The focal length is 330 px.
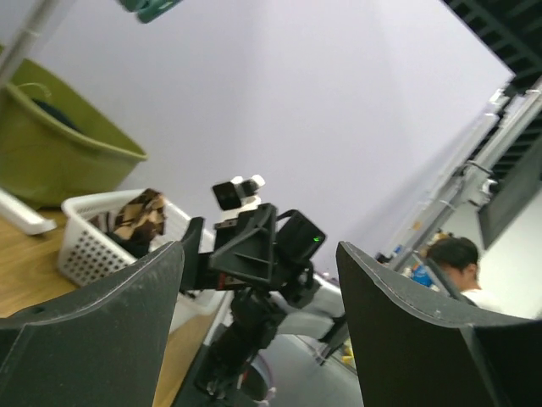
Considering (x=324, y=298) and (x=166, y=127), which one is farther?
(x=166, y=127)

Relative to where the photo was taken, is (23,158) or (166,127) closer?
(23,158)

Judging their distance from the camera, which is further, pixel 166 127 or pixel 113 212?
pixel 166 127

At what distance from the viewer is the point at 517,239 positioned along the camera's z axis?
2.96 m

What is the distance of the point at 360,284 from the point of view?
112 mm

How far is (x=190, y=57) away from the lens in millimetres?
829

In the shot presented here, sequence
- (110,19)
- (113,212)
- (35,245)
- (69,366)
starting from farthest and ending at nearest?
(110,19) → (113,212) → (35,245) → (69,366)

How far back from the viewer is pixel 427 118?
2.760 ft

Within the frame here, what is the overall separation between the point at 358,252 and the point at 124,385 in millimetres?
89

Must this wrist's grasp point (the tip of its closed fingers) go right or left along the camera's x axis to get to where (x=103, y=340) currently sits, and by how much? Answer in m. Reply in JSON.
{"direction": "left", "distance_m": 0.036}

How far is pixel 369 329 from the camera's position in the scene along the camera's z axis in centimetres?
10.2

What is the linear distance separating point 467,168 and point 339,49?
42.4 cm

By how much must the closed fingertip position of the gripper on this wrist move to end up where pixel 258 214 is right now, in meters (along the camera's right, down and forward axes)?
(-0.011, -0.010, 0.252)

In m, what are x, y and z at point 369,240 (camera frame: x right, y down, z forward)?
(0.254, 0.086, 0.876)

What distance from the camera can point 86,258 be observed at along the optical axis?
1.526ft

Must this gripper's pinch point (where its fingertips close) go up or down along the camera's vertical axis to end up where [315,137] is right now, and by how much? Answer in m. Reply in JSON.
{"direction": "up", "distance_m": 0.197}

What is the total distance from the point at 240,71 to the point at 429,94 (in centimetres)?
48.2

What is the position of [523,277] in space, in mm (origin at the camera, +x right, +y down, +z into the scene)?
(2273, 635, 2976)

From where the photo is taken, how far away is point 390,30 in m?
0.82

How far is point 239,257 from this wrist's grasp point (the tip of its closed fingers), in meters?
0.21

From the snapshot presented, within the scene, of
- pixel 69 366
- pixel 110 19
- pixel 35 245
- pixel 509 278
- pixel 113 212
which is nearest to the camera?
pixel 69 366

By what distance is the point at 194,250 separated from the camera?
0.44m

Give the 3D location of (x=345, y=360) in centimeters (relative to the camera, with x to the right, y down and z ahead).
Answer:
(21.3, 44.8, 96.7)

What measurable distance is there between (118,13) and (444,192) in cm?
91.7

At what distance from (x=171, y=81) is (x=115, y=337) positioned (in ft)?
2.80

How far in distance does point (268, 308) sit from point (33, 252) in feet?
1.19

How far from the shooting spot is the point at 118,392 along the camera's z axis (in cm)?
9.0
